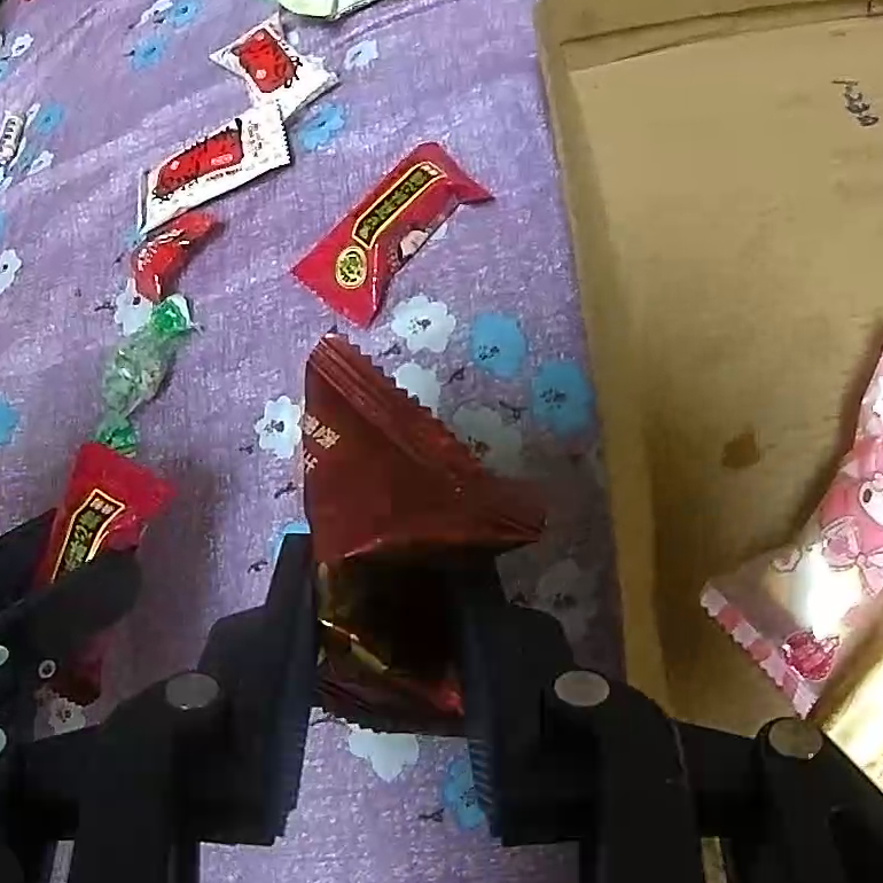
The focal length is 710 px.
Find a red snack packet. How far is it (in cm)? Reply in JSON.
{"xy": [349, 267], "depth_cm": 23.0}
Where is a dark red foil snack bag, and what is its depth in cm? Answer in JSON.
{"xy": [400, 500], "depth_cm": 10.7}
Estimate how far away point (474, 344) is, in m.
0.21
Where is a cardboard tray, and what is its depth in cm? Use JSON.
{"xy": [750, 226], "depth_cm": 19.0}
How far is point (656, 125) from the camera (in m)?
0.22
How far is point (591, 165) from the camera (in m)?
0.22
